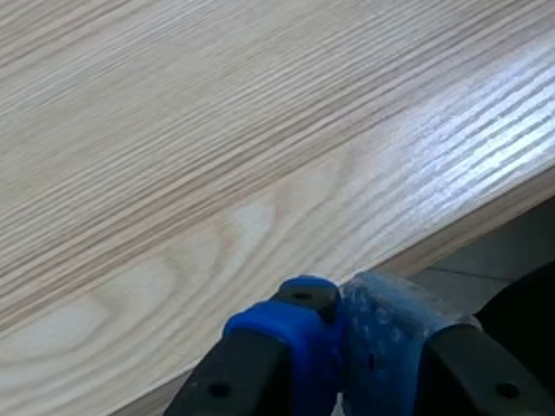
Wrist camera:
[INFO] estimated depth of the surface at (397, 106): 21.5 cm
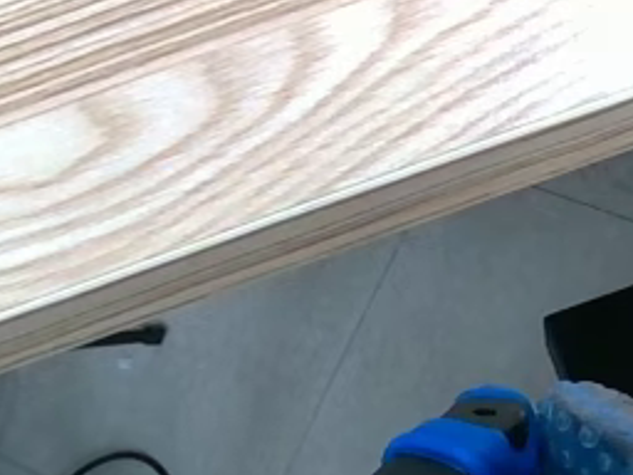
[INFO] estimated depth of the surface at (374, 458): 89.1 cm
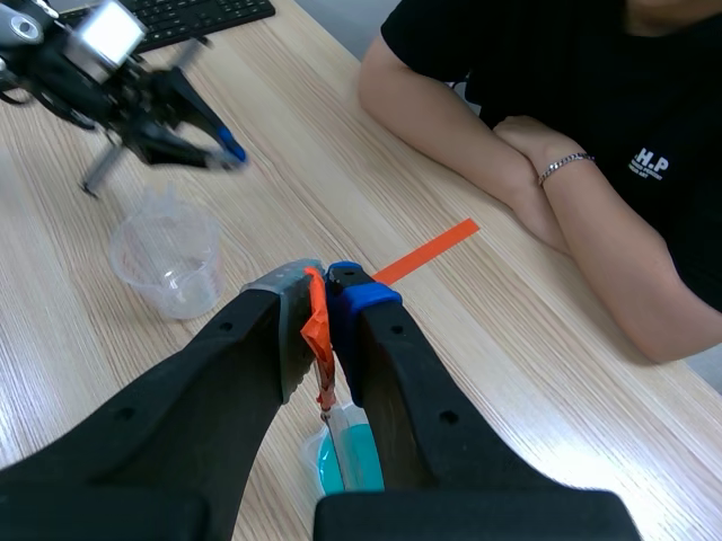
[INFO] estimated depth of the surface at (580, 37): 44.0 cm
